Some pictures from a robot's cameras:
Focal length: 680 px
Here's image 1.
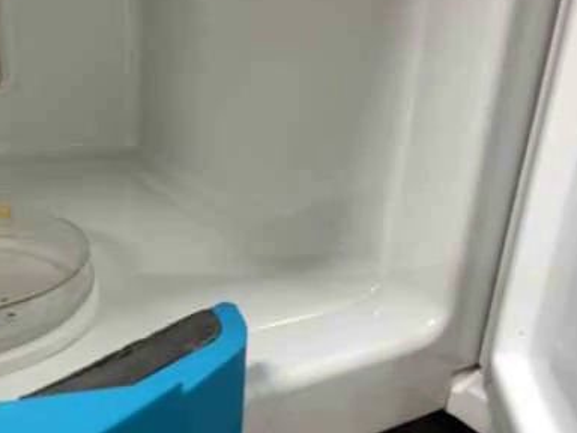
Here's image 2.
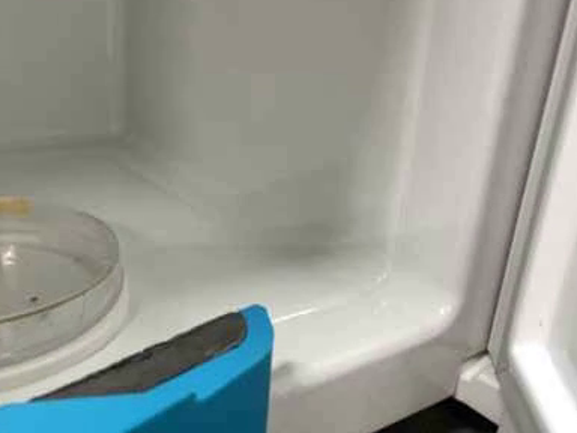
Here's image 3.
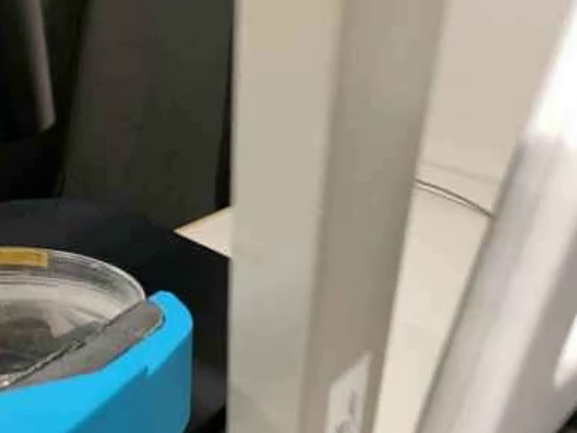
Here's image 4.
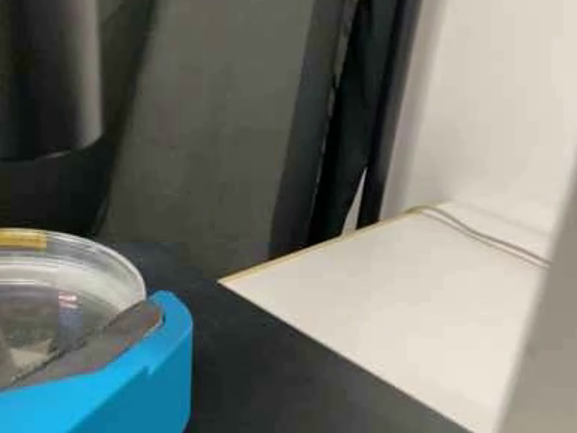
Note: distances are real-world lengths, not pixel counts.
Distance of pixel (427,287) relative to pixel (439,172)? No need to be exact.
About 7 inches, straight-line.
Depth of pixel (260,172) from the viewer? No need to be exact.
Around 31 inches.
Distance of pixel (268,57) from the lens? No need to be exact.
The depth is 28 inches.
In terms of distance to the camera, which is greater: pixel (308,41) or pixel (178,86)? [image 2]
pixel (178,86)
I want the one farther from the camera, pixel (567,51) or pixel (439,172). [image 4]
The farther one is pixel (439,172).
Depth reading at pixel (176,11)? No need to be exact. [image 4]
Its depth is about 25 inches.
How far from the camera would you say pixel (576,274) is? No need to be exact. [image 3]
Approximately 7 inches.
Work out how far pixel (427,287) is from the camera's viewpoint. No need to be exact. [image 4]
Estimated at 22 inches.
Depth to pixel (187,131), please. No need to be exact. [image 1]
Close to 15 inches.
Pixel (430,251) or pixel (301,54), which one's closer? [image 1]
Looks like pixel (430,251).
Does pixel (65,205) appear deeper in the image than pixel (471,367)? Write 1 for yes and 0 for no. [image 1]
1
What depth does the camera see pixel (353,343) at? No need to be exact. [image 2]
9 inches or so.
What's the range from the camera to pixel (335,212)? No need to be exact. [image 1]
About 11 inches.
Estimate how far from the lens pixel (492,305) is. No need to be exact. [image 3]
I'd estimate 7 inches.
